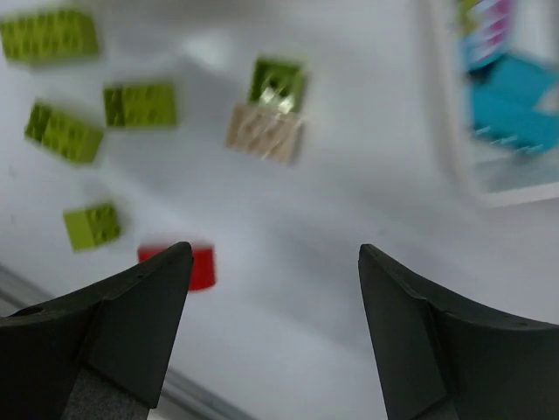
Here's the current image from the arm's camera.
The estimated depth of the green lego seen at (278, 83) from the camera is 22.3 cm.
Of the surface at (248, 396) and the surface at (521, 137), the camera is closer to the surface at (521, 137).
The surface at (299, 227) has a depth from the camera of 25.8 cm.
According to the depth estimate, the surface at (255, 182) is 25.7 cm from the camera.
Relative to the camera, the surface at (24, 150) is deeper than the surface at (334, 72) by 4.2 cm.
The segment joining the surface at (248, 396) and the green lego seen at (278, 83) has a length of 25.2 cm.
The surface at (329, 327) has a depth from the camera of 26.9 cm.
